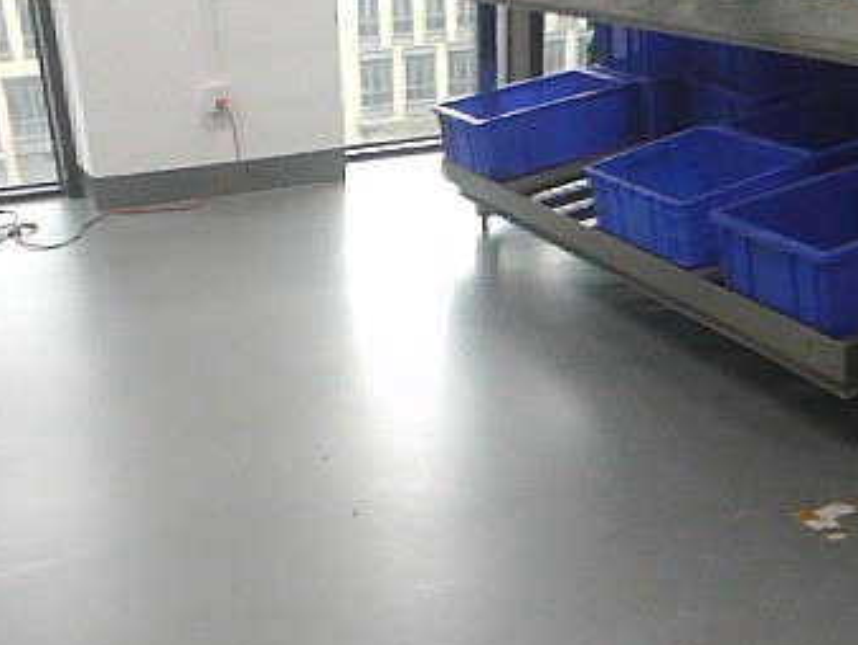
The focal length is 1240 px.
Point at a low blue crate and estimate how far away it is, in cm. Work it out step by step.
Position in the image: (536, 125)
Opposite edges: (446, 147), (638, 99)
Span in pixels = sqrt((638 - 446)^2 + (147 - 99)^2) = 198 px
True span: about 50.5 cm
Depth = focal length * true span / span in pixels = 1240 * 50.5 / 198 = 316.3 cm
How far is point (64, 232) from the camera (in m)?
3.850
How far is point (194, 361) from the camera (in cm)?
279.3
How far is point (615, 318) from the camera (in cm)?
285.4
